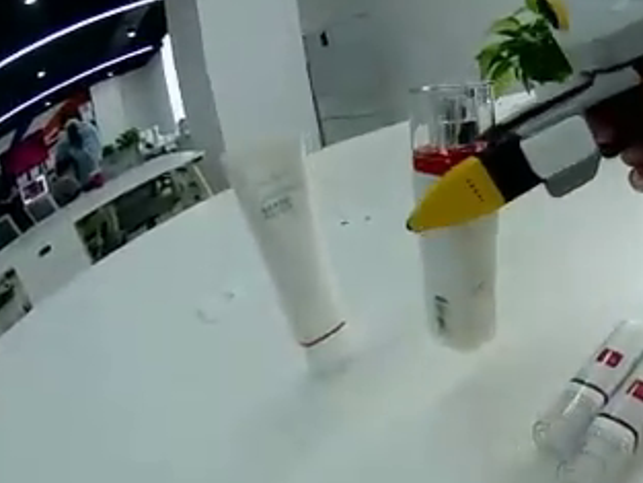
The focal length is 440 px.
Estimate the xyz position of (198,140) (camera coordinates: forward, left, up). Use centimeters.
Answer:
(293.0, 89.9, 71.3)

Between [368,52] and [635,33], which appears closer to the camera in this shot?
[635,33]

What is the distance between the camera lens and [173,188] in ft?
10.45

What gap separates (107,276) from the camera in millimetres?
794

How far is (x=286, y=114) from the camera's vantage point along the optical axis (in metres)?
2.81

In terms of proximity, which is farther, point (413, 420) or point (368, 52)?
point (368, 52)

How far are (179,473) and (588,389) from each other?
0.967 feet

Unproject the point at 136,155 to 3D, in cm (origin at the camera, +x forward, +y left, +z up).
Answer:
(326.2, 153.9, 73.3)

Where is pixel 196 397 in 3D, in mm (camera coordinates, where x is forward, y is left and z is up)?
(364, 120, -130)

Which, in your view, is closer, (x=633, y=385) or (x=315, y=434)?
(x=633, y=385)

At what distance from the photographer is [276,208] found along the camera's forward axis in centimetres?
29.0

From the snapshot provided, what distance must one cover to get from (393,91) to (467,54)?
2.290 ft

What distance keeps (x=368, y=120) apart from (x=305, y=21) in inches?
44.54

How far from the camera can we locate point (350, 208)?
0.68 m

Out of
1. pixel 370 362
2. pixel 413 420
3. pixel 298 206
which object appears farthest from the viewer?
pixel 370 362

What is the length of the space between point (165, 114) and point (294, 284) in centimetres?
655.3

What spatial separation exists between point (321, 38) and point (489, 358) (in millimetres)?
3618

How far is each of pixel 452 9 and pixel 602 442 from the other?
2.88 meters

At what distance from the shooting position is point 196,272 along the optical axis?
2.090ft

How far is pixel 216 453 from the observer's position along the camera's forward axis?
0.29 m

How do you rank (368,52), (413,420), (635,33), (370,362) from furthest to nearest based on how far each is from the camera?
(368,52) > (370,362) > (413,420) > (635,33)

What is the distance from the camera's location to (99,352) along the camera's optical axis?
1.691 ft

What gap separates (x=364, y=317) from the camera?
0.39 m
